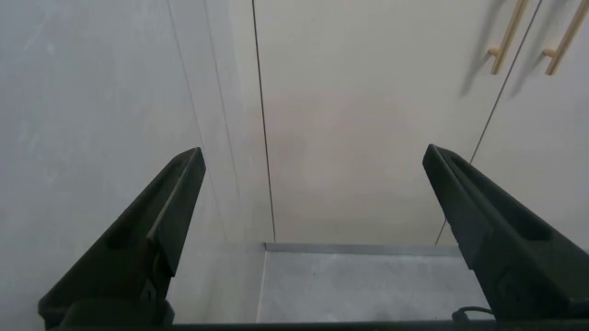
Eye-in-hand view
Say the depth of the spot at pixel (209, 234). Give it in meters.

0.341 m

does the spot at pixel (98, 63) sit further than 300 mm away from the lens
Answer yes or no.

No

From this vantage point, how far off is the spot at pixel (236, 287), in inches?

19.1 in

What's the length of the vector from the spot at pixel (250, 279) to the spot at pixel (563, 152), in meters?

0.645 m

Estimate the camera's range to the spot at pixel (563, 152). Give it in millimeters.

552 mm

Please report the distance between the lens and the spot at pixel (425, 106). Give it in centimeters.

50.1 cm

